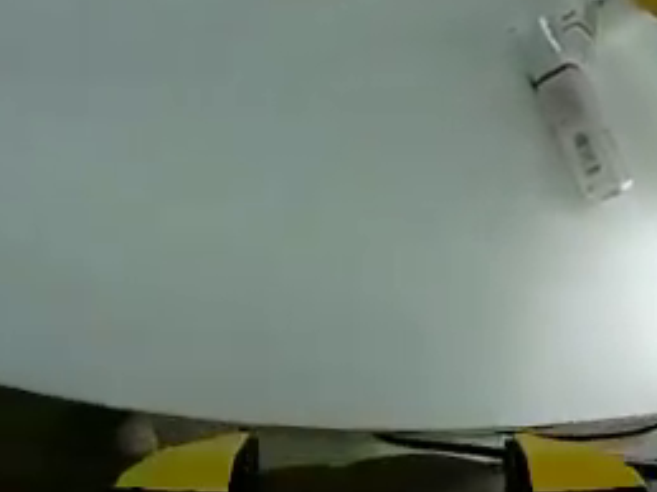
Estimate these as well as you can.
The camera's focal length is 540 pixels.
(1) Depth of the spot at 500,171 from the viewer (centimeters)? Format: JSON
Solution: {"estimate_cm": 24.9}
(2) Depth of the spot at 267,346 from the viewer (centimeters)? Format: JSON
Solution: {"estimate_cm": 15.1}
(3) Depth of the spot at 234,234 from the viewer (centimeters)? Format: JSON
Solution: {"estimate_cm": 15.6}
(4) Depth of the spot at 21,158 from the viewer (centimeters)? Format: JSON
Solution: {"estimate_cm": 12.3}
